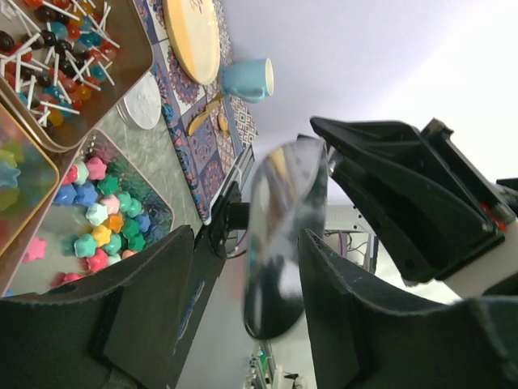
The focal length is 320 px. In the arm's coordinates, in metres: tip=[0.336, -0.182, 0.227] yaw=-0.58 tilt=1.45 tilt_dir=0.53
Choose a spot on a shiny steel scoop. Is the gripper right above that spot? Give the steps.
Shiny steel scoop: pixel (290, 180)
Spot straight below the gripper: (245, 234)
Error right in the picture ≈ 0.006 m
Error up in the picture ≈ 0.027 m
Picture right, in the arm's axes = (cos(yaw), sin(yaw)) = (cos(-0.58), sin(-0.58)) = (0.836, -0.548)
Picture up, in the arm's axes = (-sin(yaw), cos(yaw)) = (0.548, 0.836)
Move = error right × picture right + error up × picture up = 0.006 × (0.836, -0.548) + 0.027 × (0.548, 0.836) = (0.020, 0.019) m
Goal = tip + move = (0.336, -0.182) + (0.020, 0.019) = (0.356, -0.163) m
Distance to move = √(0.020² + 0.019²) = 0.028 m
Lined up (within 0.02 m)? 0.028 ≥ 0.02, so no
